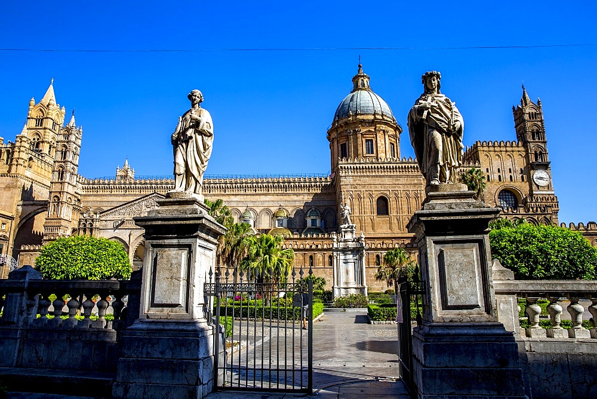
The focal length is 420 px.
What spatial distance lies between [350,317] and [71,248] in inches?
651

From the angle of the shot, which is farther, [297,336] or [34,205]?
[34,205]

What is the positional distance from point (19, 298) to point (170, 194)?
278 centimetres

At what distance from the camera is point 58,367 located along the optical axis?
5.87 metres

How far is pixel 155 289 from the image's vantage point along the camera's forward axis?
548 cm

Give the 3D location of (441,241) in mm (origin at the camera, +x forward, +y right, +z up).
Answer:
(5074, 1737, -504)

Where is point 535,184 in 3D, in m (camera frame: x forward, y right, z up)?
(54.16, 30.70, 1.90)

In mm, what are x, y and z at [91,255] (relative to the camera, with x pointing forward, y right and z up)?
(24594, -12217, -3287)

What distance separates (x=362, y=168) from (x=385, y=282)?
1432cm

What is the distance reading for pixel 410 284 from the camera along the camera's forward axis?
17.6 feet

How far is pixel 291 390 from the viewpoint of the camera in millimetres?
5398

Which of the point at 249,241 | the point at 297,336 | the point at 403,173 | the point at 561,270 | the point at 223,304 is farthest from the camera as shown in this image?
the point at 403,173

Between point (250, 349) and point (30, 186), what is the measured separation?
52851mm

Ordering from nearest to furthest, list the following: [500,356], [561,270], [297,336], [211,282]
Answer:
[500,356]
[211,282]
[297,336]
[561,270]

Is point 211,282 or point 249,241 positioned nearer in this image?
point 211,282

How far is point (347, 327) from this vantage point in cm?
1634

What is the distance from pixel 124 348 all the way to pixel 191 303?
3.26 feet

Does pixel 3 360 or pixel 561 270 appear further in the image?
pixel 561 270

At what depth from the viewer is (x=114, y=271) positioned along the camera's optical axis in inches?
993

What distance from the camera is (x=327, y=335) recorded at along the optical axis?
13.1 metres

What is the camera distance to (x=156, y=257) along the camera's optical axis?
559 centimetres

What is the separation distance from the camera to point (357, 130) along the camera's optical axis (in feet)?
165

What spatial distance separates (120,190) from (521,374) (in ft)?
176
